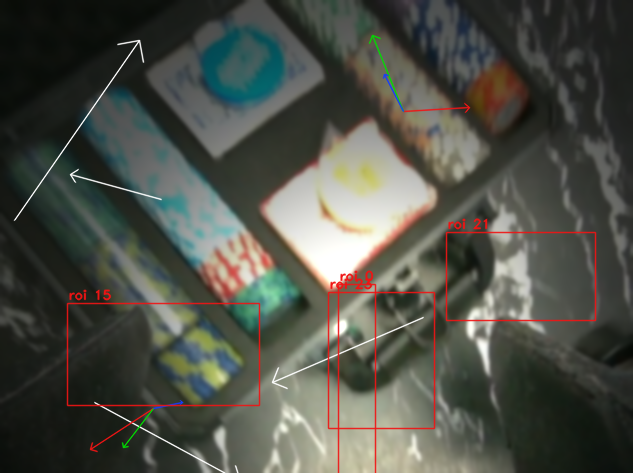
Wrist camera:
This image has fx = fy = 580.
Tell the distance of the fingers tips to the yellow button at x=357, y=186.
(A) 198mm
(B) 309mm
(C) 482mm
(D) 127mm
A
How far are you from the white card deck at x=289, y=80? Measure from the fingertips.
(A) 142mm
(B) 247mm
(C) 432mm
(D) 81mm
B
